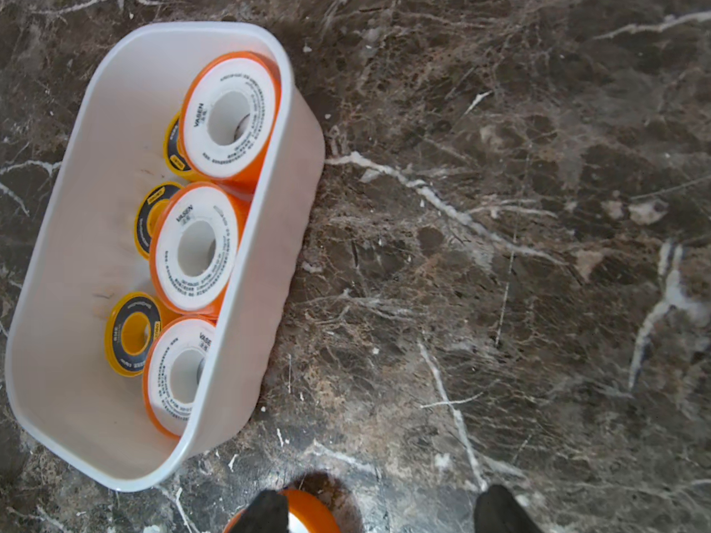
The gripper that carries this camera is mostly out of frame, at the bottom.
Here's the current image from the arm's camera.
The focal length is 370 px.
Input: Give me the depth of the top spool at (233, 96). [centimetres] Digits only.
Output: 22.2
Input: Give me the depth of the white storage box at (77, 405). [centimetres] Digits only.
Output: 24.5
Input: For alignment with the top spool at (233, 96), what lateral step should the arm take, in centimetres? Digits only. Use signs: + is right.
Output: -9.0
Input: Where does the white storage box sit laterally compared with the fingertips, in centimetres? Digits only. Use signs: + is right.
Output: -20.1
Input: Please tell me how far I should go up or down in the gripper's own frame to center on the top spool at (233, 96). [centimetres] Digits only. Positive means up.
Output: 8.7
